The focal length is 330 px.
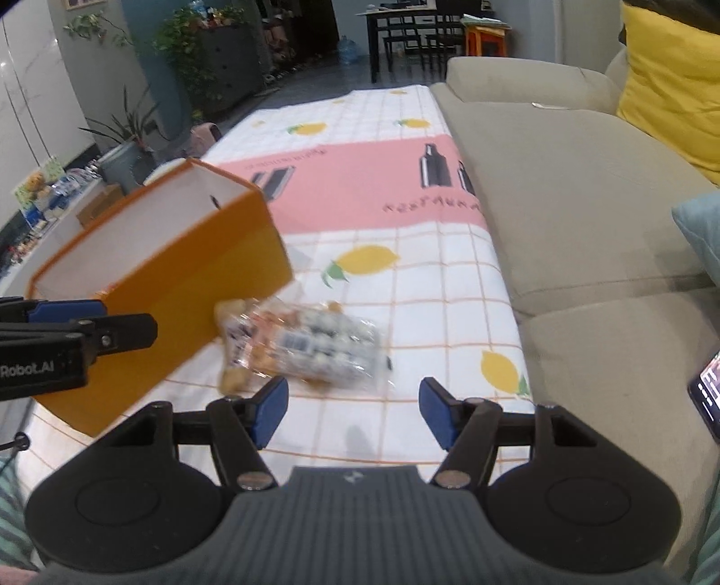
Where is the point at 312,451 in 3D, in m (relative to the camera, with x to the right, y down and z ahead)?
(-0.031, 0.108, 0.232)

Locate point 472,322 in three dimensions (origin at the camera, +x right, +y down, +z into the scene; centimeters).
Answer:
(10.2, 1.6, 28.1)

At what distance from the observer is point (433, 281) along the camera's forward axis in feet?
1.053

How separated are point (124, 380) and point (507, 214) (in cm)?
47.1

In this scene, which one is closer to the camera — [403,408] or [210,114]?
[403,408]

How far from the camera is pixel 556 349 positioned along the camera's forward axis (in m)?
0.265

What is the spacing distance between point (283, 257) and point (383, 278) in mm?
103

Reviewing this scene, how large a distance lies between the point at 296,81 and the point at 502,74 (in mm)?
3490

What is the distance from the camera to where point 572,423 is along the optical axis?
0.237 feet

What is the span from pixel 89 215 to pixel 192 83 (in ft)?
6.002

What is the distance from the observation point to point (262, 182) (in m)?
0.548

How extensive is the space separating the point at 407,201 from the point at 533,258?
0.582 ft

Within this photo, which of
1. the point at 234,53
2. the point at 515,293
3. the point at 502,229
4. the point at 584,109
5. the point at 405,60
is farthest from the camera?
the point at 405,60

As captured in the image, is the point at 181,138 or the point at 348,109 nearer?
the point at 348,109

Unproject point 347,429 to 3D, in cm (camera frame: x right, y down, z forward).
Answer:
(-0.6, 9.3, 24.0)

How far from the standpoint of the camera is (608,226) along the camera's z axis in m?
0.341

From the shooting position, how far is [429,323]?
29.0cm

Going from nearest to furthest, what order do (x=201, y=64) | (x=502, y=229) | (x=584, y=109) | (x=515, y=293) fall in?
(x=515, y=293), (x=502, y=229), (x=584, y=109), (x=201, y=64)

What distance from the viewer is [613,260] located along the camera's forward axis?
30.7 cm

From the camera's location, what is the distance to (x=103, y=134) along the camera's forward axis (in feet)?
5.078

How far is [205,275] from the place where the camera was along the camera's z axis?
27.9cm

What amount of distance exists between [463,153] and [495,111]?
0.271 metres
